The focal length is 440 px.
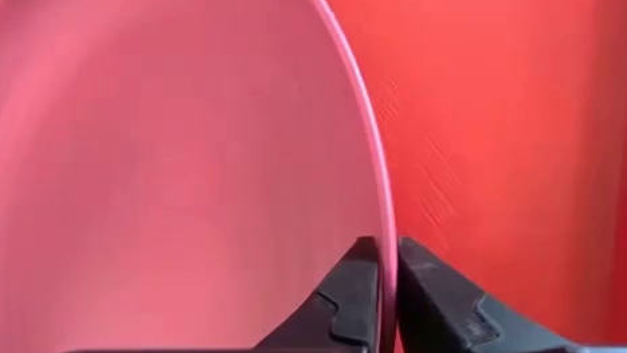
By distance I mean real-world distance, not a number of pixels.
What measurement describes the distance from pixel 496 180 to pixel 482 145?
1.4cm

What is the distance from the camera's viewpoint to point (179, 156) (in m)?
0.148

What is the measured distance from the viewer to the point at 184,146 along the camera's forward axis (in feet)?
0.484

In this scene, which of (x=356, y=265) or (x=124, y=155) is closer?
(x=356, y=265)

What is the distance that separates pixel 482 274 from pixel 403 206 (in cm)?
3.7

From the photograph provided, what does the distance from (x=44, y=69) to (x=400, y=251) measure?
0.474ft

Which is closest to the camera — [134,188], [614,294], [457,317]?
[457,317]

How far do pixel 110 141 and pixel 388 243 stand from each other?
11.2cm

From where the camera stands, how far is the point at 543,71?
152 mm

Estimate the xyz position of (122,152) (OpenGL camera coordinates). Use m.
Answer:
(-0.065, 0.008, -0.157)

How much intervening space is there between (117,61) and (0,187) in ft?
0.222

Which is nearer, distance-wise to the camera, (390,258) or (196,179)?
(390,258)

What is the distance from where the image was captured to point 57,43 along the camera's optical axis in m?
0.161

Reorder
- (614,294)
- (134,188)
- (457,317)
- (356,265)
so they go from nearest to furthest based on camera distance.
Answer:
(457,317), (356,265), (614,294), (134,188)

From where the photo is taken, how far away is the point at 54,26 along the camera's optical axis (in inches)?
6.28

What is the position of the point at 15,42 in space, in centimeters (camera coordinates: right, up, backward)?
(-10.3, 4.6, -16.2)

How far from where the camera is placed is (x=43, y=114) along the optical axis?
0.551 ft

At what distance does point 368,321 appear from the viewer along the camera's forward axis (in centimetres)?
6.5

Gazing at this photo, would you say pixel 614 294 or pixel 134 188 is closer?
pixel 614 294

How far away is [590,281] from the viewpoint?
0.132 metres

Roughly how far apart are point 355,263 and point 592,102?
0.113 meters

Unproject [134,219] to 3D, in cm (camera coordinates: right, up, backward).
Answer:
(-6.0, -1.5, -15.4)

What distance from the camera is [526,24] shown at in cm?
15.8
